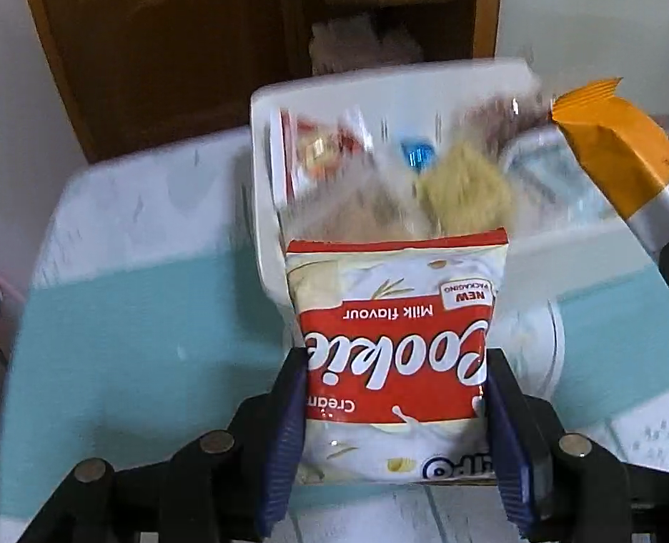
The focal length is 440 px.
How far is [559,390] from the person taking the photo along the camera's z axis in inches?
10.34

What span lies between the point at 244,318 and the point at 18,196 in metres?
1.171

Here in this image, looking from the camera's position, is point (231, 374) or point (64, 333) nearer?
point (231, 374)

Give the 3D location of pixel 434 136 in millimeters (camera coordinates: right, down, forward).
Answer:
(107, -146, 451)

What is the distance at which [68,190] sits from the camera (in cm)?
48.3

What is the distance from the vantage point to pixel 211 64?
1.372 m

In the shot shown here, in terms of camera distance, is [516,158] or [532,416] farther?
[516,158]

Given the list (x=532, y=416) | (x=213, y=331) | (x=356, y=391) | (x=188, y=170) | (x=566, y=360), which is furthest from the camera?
(x=188, y=170)

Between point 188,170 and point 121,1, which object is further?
point 121,1

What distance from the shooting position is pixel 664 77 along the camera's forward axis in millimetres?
914

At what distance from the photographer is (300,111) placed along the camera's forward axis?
0.405 meters

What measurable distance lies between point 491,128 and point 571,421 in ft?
0.843

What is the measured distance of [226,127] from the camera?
61.85 inches

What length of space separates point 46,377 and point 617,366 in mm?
453

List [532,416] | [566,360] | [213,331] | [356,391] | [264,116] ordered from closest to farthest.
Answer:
[532,416] → [356,391] → [566,360] → [213,331] → [264,116]

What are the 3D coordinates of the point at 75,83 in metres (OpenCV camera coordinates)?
(-0.967, -0.657, 1.294)

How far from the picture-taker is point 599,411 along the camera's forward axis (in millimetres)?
247

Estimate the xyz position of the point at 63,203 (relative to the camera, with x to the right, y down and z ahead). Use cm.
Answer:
(-34.0, -7.8, 46.7)

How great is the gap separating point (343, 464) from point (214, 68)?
5.068ft

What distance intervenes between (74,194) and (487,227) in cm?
47.3

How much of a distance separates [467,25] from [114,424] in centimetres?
92.5

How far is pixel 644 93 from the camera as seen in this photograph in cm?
95.3

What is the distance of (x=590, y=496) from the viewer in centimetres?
6.0
